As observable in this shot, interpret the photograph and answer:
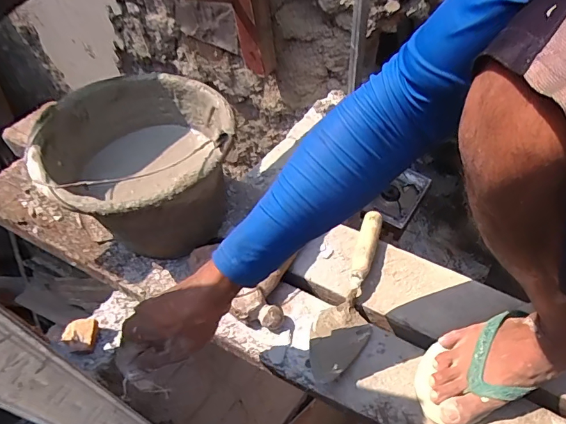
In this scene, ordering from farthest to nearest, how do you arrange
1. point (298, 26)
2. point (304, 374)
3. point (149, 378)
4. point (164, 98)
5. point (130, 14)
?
point (130, 14) → point (298, 26) → point (164, 98) → point (304, 374) → point (149, 378)

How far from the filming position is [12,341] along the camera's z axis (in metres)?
0.21

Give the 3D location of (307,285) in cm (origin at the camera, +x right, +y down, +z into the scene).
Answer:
(3.8, 11.1, 61.0)

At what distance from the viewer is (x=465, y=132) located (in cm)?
23.8

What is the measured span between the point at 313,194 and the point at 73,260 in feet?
1.52

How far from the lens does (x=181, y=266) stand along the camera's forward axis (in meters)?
0.64

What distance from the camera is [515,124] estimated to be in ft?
0.67

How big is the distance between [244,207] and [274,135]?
61.2cm

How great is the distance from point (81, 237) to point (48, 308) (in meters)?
1.68

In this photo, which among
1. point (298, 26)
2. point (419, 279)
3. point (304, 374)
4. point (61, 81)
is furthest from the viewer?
point (61, 81)

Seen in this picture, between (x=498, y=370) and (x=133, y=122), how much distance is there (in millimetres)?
606

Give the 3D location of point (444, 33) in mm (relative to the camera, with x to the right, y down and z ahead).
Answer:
(112, -122, 289)

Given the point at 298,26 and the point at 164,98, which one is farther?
the point at 298,26

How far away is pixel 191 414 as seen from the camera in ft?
3.03

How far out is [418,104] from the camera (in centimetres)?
32.7

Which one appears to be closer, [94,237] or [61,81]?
[94,237]

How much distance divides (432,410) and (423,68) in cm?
38.9

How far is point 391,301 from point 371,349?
7.6 cm

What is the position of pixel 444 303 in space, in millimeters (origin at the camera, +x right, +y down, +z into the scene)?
(235, 134, 570)

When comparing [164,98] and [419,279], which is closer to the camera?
[419,279]

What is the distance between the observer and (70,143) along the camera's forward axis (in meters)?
0.61

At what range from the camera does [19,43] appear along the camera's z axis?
179.5 centimetres

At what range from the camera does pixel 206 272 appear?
407 millimetres
